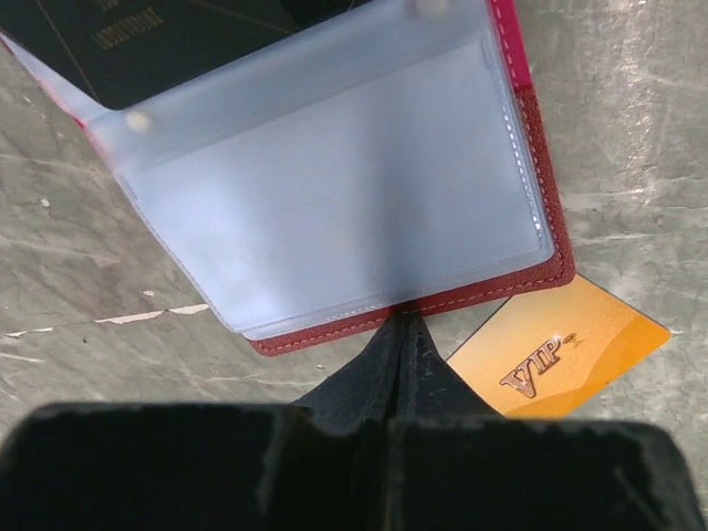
<question>Which side of the orange-gold card at [563, 337] do I put my fingers on to slide it closer to the gripper, right or left, in the camera view?</question>
<answer>right</answer>
<question>Hooking the orange-gold card at [563, 337] and towing it leftward across the picture would take it which way, away from the centre or toward the centre?</question>
<answer>toward the centre</answer>
